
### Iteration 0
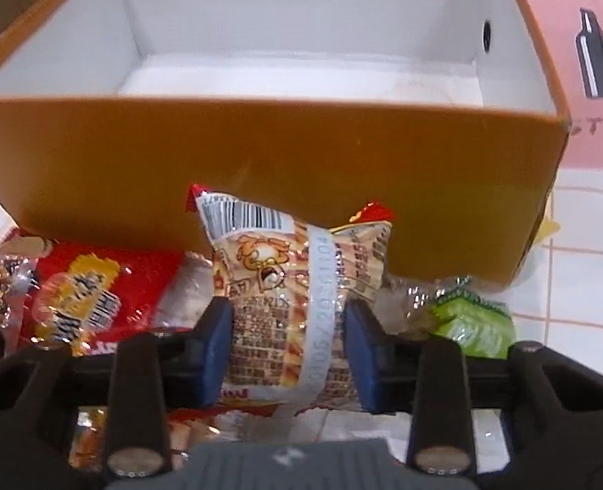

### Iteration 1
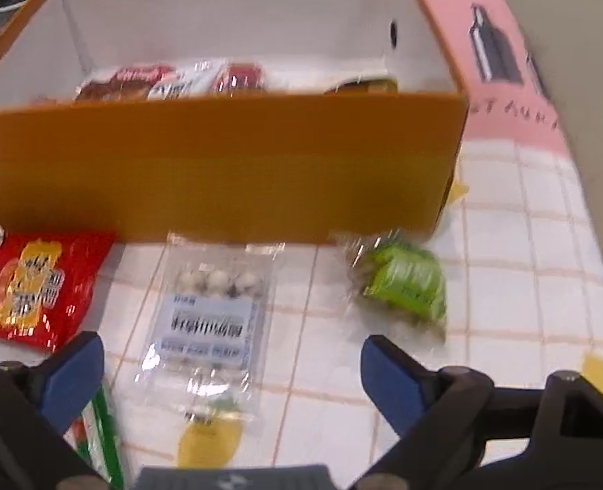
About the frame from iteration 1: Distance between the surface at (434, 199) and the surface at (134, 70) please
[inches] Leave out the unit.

12.2

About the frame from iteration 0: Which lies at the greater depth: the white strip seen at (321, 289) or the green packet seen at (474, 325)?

green packet

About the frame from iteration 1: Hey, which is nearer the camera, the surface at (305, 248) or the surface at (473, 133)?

surface at (305, 248)

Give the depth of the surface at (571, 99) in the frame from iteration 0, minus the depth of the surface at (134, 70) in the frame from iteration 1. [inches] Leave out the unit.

-3.3

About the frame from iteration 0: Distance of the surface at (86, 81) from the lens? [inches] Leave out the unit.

13.9

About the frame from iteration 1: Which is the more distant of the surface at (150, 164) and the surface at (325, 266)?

surface at (325, 266)

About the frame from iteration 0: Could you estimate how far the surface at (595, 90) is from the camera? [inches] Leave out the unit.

14.1

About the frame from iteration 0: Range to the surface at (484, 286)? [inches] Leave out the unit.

10.2

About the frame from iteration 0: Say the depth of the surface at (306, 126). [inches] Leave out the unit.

7.7

